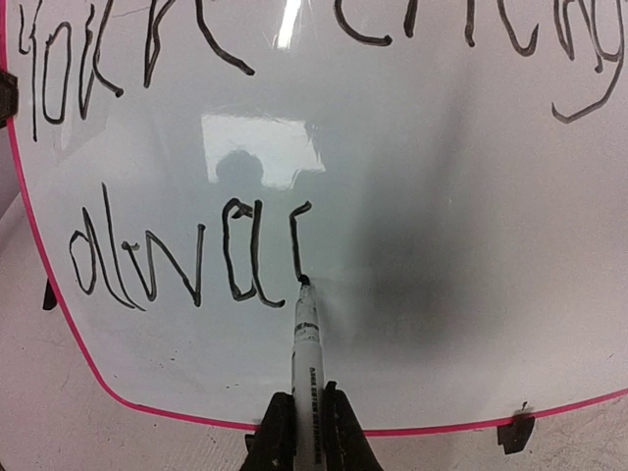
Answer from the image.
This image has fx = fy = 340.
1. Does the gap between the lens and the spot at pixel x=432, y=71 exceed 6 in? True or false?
False
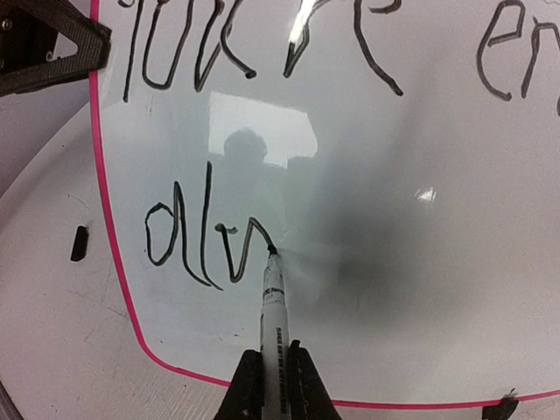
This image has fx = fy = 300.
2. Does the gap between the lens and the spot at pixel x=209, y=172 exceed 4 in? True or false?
True
